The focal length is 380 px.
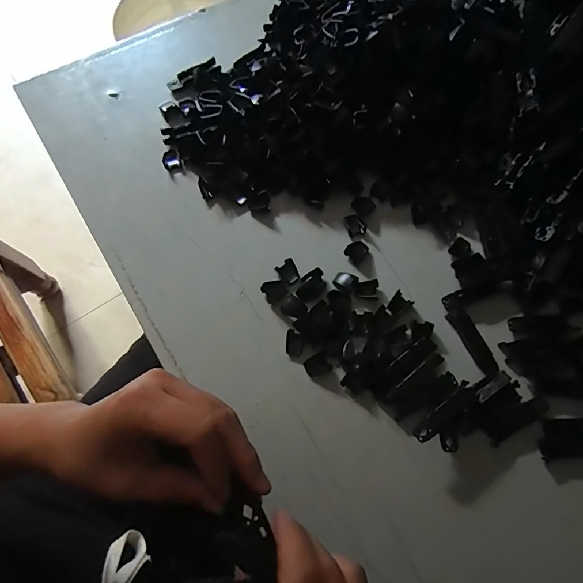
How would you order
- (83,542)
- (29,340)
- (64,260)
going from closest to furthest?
(83,542) → (29,340) → (64,260)

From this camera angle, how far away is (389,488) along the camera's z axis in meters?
0.32

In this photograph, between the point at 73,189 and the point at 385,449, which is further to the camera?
the point at 73,189

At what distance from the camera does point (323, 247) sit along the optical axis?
38.5cm

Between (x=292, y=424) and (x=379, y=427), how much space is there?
3.01 inches

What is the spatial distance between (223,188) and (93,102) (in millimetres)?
194

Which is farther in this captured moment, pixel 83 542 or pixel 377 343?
pixel 83 542

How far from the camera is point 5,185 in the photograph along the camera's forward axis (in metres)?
1.05

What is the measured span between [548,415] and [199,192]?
1.284ft

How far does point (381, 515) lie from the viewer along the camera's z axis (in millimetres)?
308

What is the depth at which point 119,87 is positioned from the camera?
44.2 centimetres

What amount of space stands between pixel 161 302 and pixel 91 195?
0.463 ft

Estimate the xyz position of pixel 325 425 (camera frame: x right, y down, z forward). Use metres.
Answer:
(0.030, 0.117, 0.334)

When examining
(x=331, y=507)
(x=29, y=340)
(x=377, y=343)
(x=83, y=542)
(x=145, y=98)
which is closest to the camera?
(x=331, y=507)

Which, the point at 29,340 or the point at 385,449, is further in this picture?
the point at 29,340

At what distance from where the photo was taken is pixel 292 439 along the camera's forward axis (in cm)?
32.9

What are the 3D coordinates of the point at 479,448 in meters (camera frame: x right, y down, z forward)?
(0.161, 0.134, 0.327)

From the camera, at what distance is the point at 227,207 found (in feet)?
1.30

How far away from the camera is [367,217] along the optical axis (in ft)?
1.30

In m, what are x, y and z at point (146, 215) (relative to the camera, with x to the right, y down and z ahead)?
(-0.148, -0.078, 0.391)

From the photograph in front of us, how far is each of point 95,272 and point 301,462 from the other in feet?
2.76

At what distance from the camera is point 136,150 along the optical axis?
0.41 meters

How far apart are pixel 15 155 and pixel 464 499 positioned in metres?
1.34
